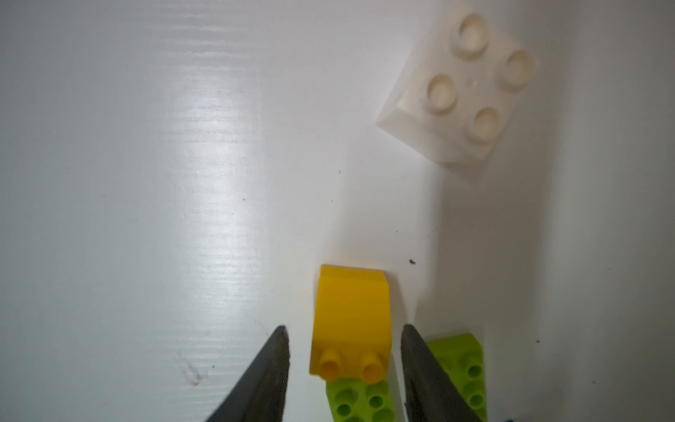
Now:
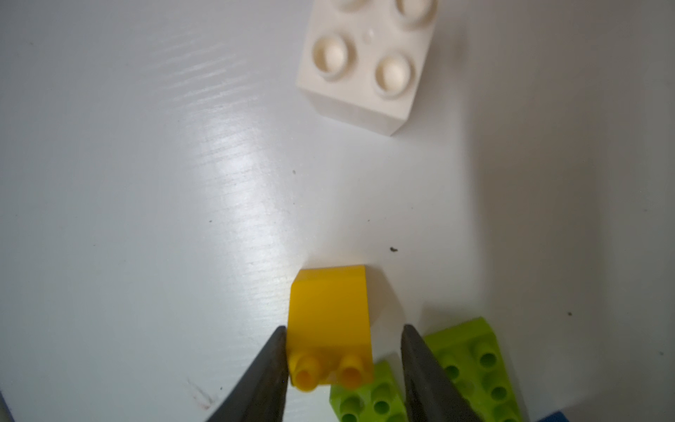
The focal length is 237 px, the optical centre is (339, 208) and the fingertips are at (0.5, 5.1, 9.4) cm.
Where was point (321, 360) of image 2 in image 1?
[343, 354]
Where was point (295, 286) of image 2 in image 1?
[321, 280]
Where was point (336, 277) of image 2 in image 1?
[361, 279]
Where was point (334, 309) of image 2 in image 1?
[359, 308]
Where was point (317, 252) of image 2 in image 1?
[339, 251]
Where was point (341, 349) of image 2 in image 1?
[362, 346]
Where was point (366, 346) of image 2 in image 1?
[385, 346]
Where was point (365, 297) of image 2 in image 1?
[387, 301]
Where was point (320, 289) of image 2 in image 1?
[345, 287]
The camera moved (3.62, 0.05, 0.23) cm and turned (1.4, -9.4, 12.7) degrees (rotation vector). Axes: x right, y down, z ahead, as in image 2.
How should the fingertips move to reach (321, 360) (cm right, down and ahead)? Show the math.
In image 1: (343, 354)
Lens distortion: small
Corrected for the turn = (343, 354) rotated by (-1.4, 9.4, -12.7) degrees = (417, 357)
Parallax in x = 417 - 321 = 96 px
Pixels from centre = 417 - 339 = 78 px
Depth = (focal length * move right - pixels from centre * move ahead) / parallax = (237 * 3.62 - 78 * 0.23) / 96 = (857.94 - 17.94) / 96 = 840 / 96 = 8.8 cm
Right of the camera ~ -0.6 cm
Down from the camera ~ 5.2 cm
Offset = (right, down, depth) - fingertips = (-0.6, 5.2, 8.8) - (0.5, 5.1, 9.4) = (-1.1, 0.1, -0.6) cm
Between the fingers? yes
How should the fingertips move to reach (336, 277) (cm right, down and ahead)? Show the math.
In image 1: (361, 279)
Lens distortion: small
Corrected for the turn = (361, 279) rotated by (-1.4, 9.4, -12.7) degrees = (418, 277)
Parallax in x = 418 - 336 = 82 px
Pixels from centre = 418 - 339 = 79 px
Depth = (focal length * move right - pixels from centre * move ahead) / parallax = (237 * 3.62 - 79 * 0.23) / 82 = (857.94 - 18.17) / 82 = 839.77 / 82 = 10.2 cm
Right of the camera ~ -0.1 cm
Down from the camera ~ 2.8 cm
Offset = (right, down, depth) - fingertips = (-0.1, 2.8, 10.2) - (0.5, 5.1, 9.4) = (-0.6, -2.3, 0.8) cm
Between the fingers? no
